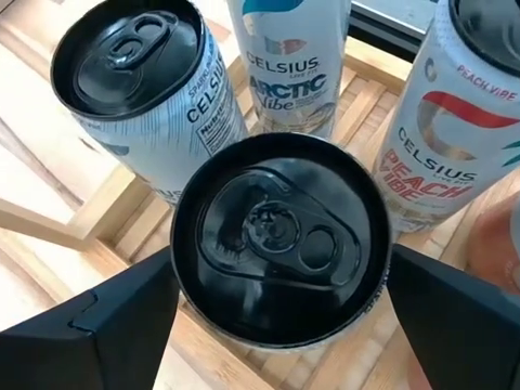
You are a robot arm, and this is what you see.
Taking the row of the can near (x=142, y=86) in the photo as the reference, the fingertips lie below it.
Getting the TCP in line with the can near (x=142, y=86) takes 4.7 centimeters left and 4.9 centimeters up.
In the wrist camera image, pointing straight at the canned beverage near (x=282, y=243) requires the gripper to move up.
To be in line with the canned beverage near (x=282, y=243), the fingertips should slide 0.3 centimeters left.
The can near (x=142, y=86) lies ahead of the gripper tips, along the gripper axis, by 2.4 centimeters.
